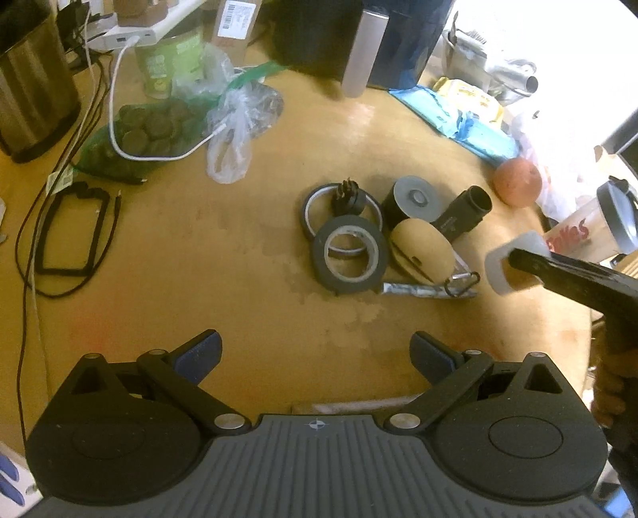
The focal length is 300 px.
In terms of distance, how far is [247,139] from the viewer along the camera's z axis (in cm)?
31.6

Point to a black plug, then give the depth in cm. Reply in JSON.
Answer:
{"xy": [346, 201], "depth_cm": 28.5}

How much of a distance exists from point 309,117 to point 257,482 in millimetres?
397

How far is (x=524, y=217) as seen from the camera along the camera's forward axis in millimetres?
386

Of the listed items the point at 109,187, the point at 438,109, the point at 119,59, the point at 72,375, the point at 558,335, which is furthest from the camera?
the point at 438,109

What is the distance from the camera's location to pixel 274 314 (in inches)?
10.24

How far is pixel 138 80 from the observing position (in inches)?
13.28

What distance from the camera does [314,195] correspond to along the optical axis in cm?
30.3

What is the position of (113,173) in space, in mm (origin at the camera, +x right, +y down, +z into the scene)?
(-223, -102, 258)

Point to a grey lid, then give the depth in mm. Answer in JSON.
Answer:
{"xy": [415, 201], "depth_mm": 289}

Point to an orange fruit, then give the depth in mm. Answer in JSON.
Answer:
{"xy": [517, 181], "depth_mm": 340}

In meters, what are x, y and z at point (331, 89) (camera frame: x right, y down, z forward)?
(0.024, -0.270, 0.397)

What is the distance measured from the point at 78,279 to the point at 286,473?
0.30m

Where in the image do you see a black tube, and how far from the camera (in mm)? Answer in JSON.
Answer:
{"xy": [467, 213], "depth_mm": 299}

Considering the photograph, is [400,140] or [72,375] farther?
[400,140]

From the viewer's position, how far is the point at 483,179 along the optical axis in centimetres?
39.2

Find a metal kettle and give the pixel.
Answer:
(32, 88)

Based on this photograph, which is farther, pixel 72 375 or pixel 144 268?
pixel 144 268

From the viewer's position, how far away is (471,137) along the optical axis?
384 millimetres

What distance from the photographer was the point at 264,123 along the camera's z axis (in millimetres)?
331

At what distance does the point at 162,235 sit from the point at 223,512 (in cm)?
27.6

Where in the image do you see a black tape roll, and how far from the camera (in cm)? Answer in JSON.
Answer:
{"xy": [350, 254], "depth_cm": 28.8}

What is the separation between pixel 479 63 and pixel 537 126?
148 mm
